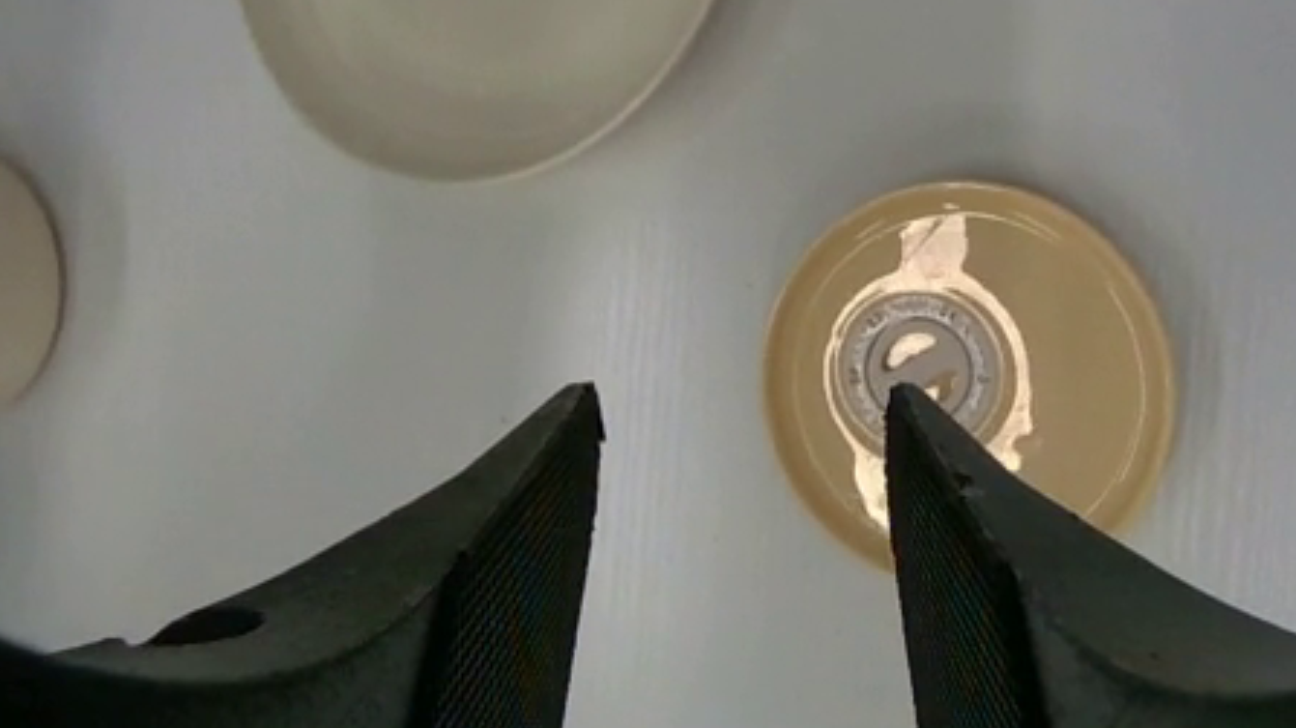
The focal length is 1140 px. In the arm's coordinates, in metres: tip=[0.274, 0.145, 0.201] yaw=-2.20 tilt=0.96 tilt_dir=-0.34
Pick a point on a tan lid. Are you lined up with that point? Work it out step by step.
Tan lid: at (978, 294)
Where the gripper would land if it went straight down: (984, 342)
Error right in the image ≈ -0.001 m
Error up in the image ≈ 0.014 m
Image right, in the arm's axes = (cos(yaw), sin(yaw)) = (cos(-2.20), sin(-2.20)) = (-0.589, -0.808)
Image up, in the arm's axes = (-sin(yaw), cos(yaw)) = (0.808, -0.589)
Move = error right × image right + error up × image up = -0.001 × (-0.589, -0.808) + 0.014 × (0.808, -0.589) = (0.012, -0.007) m
Goal = tip + move = (0.274, 0.145) + (0.012, -0.007) = (0.286, 0.138) m
Distance to move = √(0.012² + (-0.007)²) = 0.014 m
Lined up (within 0.02 m)? 0.014 < 0.02, so yes
